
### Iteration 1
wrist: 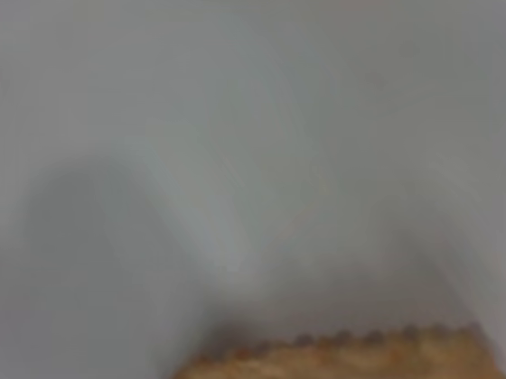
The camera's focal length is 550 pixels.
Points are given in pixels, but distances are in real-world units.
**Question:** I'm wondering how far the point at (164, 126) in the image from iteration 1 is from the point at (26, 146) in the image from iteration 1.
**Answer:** ~7.1 centimetres

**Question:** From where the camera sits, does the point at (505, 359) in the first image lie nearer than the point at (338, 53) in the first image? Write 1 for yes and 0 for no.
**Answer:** 1


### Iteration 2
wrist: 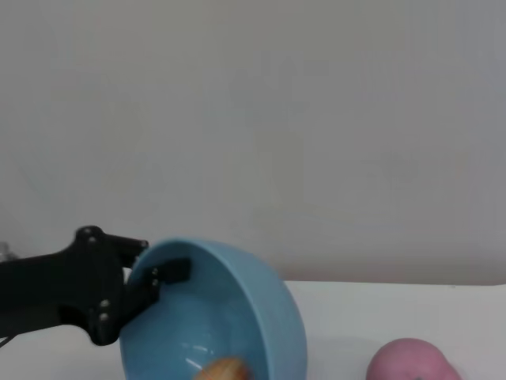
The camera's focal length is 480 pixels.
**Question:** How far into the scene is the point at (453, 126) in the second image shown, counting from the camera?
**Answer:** ~41.3 centimetres


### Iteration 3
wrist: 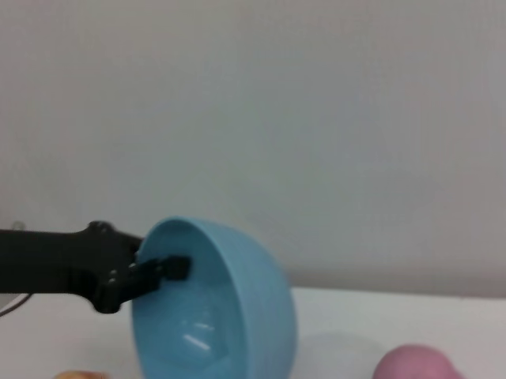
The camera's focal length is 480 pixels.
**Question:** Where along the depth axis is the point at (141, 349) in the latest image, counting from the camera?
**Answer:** ~37.8 centimetres

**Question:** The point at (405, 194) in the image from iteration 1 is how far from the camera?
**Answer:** ~24.9 centimetres

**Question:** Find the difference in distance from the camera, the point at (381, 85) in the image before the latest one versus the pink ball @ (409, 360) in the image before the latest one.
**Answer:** ~9.6 centimetres

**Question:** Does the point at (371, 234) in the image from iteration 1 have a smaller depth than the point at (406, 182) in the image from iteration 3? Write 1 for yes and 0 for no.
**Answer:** 1

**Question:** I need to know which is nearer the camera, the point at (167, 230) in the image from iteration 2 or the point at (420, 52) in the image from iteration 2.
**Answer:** the point at (420, 52) in the image from iteration 2

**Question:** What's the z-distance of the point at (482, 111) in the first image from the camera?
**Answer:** ~25.1 centimetres

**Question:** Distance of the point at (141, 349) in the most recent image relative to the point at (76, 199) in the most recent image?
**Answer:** ~38.6 centimetres

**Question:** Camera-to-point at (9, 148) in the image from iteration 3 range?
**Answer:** ~70.3 centimetres

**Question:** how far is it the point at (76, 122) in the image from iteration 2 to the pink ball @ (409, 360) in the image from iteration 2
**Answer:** ~46.8 centimetres

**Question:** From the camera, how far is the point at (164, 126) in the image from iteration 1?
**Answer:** ~27.2 centimetres

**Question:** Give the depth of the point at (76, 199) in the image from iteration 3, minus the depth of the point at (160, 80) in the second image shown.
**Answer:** 19.3 centimetres

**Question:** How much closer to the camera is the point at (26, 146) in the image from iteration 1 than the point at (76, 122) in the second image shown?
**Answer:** 31.4 centimetres

